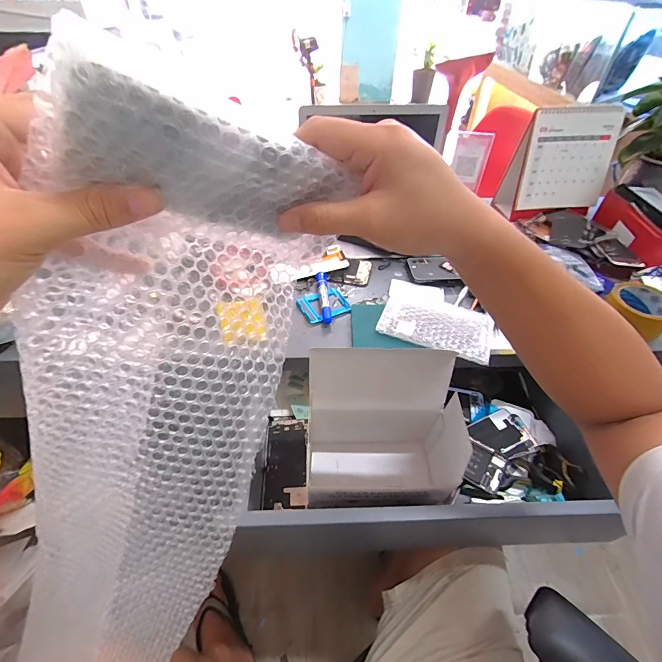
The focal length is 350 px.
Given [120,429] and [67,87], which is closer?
[67,87]

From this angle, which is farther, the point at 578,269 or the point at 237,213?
the point at 578,269

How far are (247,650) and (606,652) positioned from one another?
753mm

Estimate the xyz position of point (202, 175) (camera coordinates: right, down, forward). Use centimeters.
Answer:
(-7.3, -8.8, 20.0)

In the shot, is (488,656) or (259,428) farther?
(488,656)

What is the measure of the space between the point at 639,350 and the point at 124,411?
406 mm

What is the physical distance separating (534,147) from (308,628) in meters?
1.263

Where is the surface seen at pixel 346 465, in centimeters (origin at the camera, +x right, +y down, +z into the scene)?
(2.5, 21.9, 57.2)

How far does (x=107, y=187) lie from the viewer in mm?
192

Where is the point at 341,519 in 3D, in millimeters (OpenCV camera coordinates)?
(13, 234, 438)

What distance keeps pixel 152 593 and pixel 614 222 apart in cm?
104.9

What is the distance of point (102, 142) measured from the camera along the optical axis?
16.8 cm

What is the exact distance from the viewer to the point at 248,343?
11.36 inches

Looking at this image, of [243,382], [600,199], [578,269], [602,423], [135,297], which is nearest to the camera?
[135,297]

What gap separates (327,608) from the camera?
896 mm

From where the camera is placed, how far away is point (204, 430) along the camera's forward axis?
28.5 cm

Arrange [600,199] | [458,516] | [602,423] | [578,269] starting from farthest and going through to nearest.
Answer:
1. [600,199]
2. [578,269]
3. [458,516]
4. [602,423]

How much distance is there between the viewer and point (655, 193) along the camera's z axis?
2.549 ft

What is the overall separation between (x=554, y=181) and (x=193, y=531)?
0.975 m

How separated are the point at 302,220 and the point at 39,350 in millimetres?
185

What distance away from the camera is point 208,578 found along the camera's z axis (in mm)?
344

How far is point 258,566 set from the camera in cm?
93.9

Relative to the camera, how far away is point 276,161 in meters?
0.206
